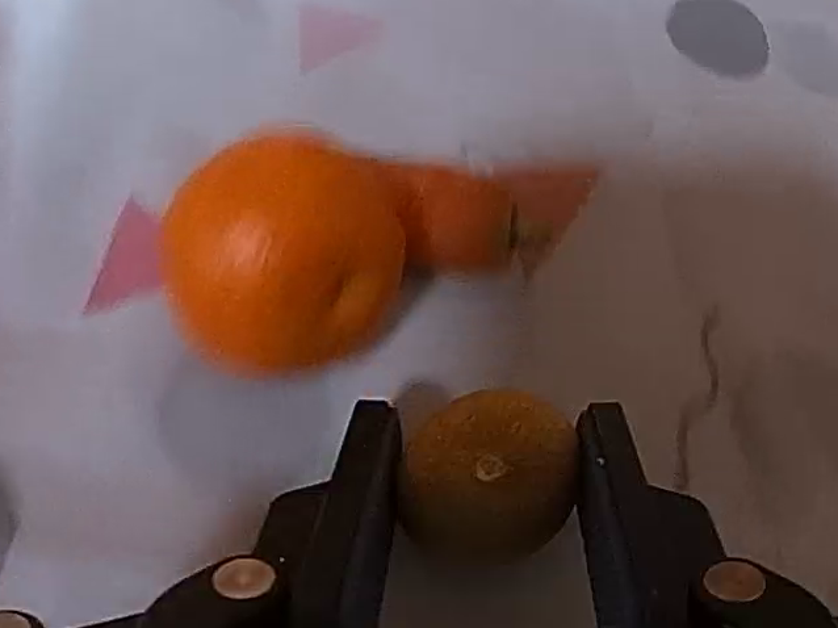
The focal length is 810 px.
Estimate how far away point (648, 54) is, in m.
0.206
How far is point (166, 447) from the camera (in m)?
0.122
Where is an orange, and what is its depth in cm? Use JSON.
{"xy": [281, 241], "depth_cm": 11.4}
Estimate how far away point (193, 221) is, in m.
0.115
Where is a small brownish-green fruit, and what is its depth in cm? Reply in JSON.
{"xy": [493, 460], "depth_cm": 10.6}
